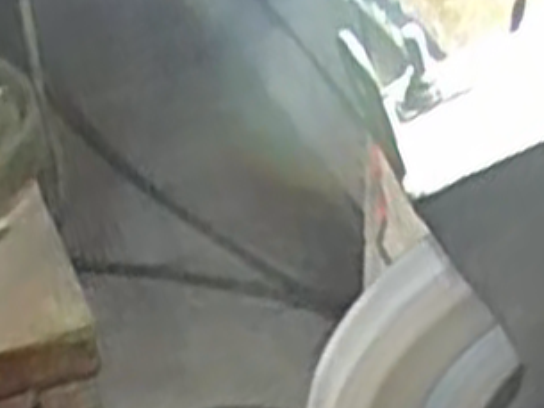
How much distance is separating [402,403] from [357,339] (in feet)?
0.101

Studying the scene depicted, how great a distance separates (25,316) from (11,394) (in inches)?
2.67

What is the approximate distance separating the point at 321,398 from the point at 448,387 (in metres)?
0.045

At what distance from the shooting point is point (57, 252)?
3.902 ft

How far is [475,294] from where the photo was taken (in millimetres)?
488

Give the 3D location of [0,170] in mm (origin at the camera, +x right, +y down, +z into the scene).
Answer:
(-230, -29, 1188)

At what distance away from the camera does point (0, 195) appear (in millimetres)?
1188

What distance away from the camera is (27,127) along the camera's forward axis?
1183 millimetres

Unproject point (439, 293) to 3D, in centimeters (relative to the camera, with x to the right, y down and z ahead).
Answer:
(5.6, 3.0, 49.1)

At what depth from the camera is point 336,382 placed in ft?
1.670

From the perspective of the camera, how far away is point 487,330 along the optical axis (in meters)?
0.503

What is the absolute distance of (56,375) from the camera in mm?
1109

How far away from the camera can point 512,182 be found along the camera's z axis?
455 mm

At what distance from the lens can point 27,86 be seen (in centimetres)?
127.2

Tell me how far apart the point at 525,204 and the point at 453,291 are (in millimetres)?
45

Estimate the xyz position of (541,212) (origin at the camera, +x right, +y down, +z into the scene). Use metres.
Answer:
(0.086, 0.003, 0.468)
